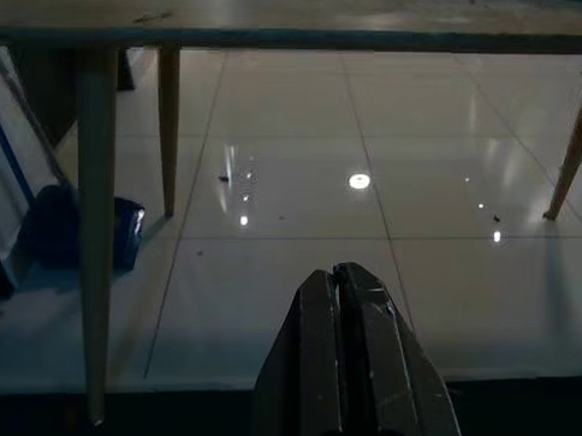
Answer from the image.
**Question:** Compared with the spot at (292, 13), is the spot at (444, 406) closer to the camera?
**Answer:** Yep.

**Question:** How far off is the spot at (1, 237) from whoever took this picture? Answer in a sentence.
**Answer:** The camera is 1130 mm from the spot at (1, 237).

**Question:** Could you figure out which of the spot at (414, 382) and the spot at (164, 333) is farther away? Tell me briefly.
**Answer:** The spot at (164, 333), by depth.

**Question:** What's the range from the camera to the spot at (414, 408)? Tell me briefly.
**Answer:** Around 68 mm.

